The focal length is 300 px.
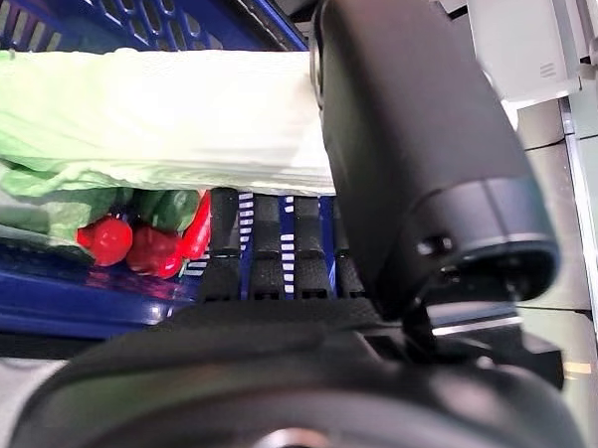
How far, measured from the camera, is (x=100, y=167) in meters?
0.17

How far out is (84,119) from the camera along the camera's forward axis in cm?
15.3

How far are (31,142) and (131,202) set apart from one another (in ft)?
0.83

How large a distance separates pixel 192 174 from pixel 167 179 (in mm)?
17

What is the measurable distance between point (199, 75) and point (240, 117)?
0.03m

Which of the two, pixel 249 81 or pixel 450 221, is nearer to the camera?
pixel 450 221

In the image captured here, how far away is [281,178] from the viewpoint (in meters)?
0.16

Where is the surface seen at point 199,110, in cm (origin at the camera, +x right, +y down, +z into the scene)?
(-5.0, -5.7, 15.0)

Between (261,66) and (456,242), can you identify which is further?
(261,66)

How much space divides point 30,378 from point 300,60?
514mm

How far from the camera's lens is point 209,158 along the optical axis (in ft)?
0.52

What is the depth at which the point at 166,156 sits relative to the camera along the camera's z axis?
0.520 feet

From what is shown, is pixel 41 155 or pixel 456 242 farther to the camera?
pixel 41 155

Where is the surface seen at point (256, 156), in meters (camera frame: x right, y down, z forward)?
(-0.022, -0.035, 0.155)

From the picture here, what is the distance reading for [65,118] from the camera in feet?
0.50

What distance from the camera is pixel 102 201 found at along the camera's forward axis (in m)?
0.34

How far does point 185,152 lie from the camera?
0.514 ft

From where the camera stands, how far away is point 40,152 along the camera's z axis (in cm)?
16.1

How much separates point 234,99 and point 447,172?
126 mm

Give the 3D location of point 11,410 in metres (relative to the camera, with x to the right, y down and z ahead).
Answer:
(-0.362, 0.236, 0.378)

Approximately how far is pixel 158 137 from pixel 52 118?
5.5 centimetres
